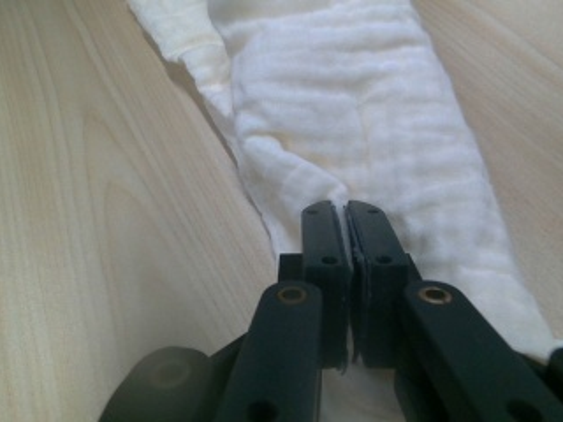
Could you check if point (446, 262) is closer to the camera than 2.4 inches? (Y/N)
N

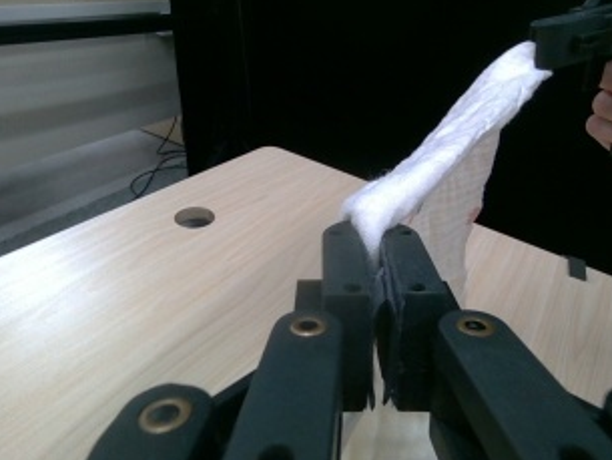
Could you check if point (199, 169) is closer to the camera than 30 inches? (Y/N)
N

